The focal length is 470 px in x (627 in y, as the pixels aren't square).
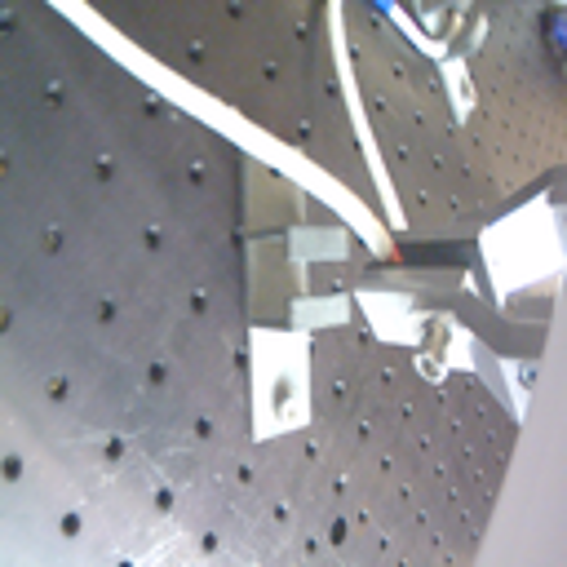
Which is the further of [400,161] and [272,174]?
[400,161]

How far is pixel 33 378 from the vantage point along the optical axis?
0.419 feet

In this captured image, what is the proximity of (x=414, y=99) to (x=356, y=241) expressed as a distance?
0.264 ft

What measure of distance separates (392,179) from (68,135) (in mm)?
158

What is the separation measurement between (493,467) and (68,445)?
0.29m

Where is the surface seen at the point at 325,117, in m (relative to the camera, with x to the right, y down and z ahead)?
(0.021, -0.056, 0.203)

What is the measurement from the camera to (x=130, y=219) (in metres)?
0.15

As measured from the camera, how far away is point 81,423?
0.450 feet

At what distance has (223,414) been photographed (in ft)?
0.56

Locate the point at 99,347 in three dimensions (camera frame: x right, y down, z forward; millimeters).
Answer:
(-58, 16, 141)

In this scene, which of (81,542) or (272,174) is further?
(272,174)

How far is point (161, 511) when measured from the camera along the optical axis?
6.05 inches

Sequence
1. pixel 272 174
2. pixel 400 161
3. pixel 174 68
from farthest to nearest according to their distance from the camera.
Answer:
1. pixel 400 161
2. pixel 272 174
3. pixel 174 68

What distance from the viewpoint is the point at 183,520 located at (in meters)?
0.16

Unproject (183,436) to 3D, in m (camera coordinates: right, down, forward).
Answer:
(-0.034, 0.041, 0.160)

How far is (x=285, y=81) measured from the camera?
0.620ft

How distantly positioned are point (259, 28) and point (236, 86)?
0.078 feet

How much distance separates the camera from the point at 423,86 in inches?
9.95

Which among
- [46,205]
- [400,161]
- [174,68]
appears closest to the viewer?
[46,205]

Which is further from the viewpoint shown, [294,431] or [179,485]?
[294,431]

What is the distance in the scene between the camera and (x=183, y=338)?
0.526 ft

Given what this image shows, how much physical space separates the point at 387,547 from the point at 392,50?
0.20 meters

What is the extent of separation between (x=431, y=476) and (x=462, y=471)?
39 mm
